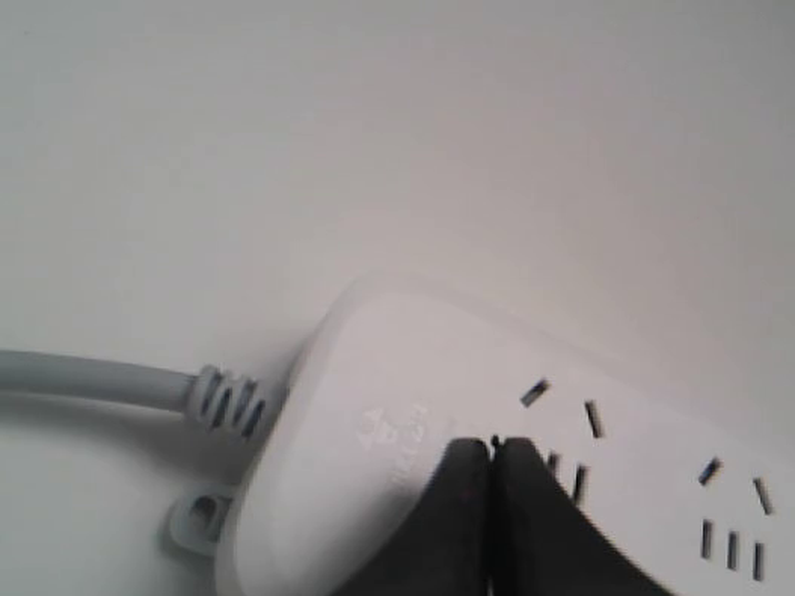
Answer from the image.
1. For alignment with the strip at (377, 362), what lateral step should the arm take?
left 2.1 cm
2. Vertical misalignment, gripper frame, to the strip at (377, 362): how much and which way?
up 1.7 cm
3. Please estimate how far the strip at (377, 362) lies ahead of the gripper tips along its pointing axis.
approximately 2.8 cm
